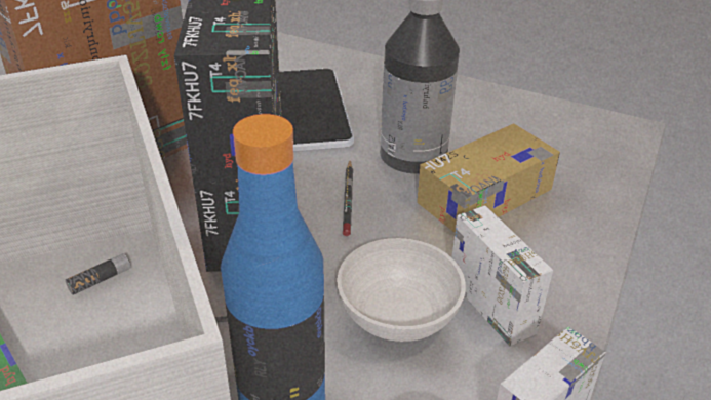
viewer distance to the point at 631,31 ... 262.1 cm
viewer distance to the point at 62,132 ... 57.4 cm
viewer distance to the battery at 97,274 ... 59.8 cm
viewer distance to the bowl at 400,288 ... 60.7 cm
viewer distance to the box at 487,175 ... 65.9 cm
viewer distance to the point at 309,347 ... 44.9 cm
